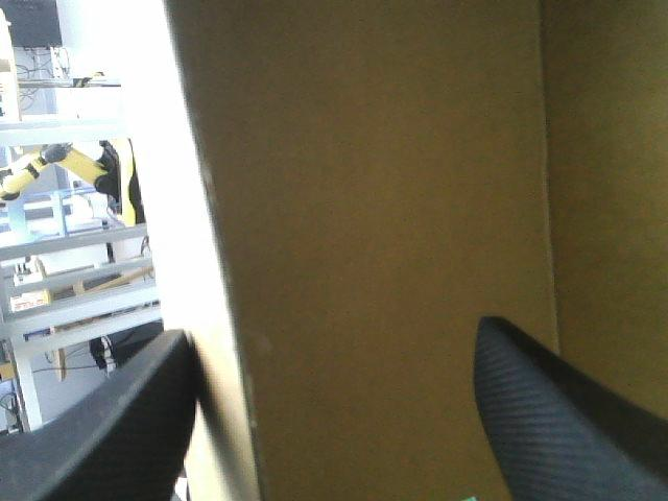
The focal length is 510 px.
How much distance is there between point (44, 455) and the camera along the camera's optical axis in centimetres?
7.1

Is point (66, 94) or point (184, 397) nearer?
point (184, 397)

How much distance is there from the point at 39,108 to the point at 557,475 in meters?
5.33

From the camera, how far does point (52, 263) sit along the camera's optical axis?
3614 mm

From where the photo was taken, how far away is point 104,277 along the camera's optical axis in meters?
3.17

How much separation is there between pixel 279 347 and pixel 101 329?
2.13 m

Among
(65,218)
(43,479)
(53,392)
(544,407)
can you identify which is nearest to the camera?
(43,479)

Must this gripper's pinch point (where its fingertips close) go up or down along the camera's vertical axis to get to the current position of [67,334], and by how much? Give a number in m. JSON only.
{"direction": "down", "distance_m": 0.367}

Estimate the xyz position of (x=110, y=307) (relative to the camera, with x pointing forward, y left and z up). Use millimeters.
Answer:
(1920, 813, -305)

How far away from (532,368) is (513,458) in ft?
0.07

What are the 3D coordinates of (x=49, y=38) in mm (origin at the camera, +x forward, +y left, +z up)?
(4933, 2652, 1768)

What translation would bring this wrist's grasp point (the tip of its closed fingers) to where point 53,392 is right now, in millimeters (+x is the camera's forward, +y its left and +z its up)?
(2870, 1585, -934)

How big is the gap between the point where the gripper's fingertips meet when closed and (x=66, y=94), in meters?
5.37

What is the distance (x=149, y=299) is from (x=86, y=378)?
1.45 metres

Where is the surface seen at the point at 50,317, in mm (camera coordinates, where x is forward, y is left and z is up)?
(1776, 952, -317)

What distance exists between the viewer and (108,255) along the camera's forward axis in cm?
399.8

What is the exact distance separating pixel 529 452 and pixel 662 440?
2.8 cm

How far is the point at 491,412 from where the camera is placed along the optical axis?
0.11 metres

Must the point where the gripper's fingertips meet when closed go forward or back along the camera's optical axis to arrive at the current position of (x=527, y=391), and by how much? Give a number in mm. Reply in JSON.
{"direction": "back", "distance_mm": 28}

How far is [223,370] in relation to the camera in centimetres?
10.1

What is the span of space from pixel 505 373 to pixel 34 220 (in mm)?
4967

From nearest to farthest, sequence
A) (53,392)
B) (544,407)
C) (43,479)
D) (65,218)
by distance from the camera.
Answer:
(43,479) → (544,407) → (53,392) → (65,218)

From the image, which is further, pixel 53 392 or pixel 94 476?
pixel 53 392

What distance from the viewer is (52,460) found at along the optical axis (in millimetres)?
69

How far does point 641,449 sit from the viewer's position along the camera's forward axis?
6.7cm

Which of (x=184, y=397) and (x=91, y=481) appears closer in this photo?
(x=91, y=481)

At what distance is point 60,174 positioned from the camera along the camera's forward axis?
441.4 centimetres
